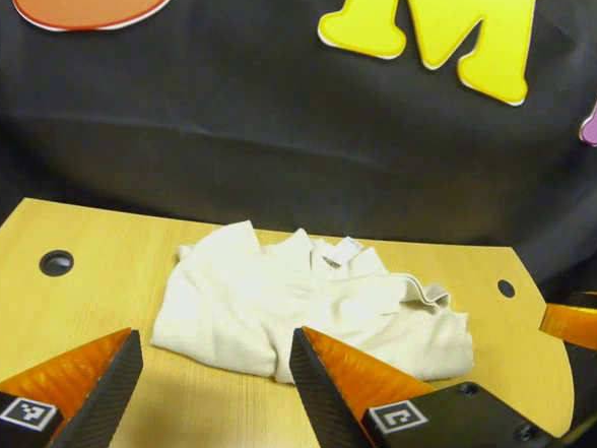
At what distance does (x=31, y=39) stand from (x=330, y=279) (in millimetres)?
571

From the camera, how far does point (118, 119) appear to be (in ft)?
1.194

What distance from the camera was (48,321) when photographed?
0.940 feet

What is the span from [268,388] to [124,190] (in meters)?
0.385

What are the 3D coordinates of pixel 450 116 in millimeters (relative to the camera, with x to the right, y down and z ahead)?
(232, -169, 418)

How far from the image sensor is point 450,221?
22.89 inches

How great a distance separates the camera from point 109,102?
34.3 cm

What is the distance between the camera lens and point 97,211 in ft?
1.524

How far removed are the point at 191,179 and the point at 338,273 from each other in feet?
0.888

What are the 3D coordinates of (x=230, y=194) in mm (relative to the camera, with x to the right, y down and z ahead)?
(-100, -50, 475)

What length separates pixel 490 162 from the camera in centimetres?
48.6

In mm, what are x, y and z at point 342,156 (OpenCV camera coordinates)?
(65, -106, 450)

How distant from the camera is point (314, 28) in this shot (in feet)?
1.066

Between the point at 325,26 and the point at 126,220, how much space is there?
43.7 cm

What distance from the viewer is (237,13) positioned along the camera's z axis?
0.299 meters

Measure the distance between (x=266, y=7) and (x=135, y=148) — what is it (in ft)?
0.920

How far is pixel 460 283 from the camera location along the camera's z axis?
21.55 inches

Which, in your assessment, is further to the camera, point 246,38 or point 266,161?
point 266,161

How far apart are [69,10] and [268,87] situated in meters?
0.290

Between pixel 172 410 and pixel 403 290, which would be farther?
pixel 403 290

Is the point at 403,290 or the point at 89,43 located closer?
the point at 89,43
